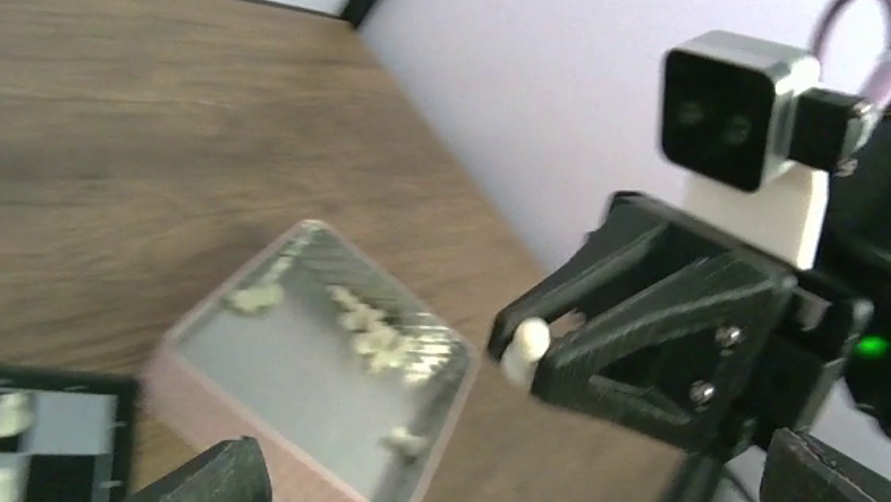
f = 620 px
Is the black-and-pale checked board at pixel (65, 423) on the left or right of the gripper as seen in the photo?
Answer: Left
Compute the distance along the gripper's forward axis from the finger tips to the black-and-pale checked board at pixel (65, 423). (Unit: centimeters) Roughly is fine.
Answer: 17 cm
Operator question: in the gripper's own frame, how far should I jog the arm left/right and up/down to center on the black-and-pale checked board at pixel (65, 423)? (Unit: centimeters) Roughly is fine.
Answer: Left: 22 cm and down: 13 cm
